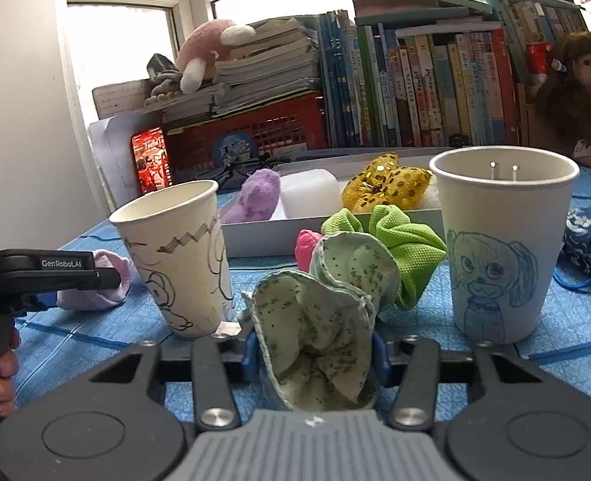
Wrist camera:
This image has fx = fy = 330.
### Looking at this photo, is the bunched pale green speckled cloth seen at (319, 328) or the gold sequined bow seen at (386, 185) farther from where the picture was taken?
the gold sequined bow

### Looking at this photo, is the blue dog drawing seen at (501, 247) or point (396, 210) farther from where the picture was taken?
point (396, 210)

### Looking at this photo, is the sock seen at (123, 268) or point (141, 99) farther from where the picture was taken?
point (141, 99)

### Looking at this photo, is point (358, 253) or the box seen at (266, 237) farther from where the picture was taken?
the box seen at (266, 237)

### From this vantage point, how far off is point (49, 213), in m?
0.45 m

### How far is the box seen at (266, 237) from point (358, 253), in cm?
16 cm

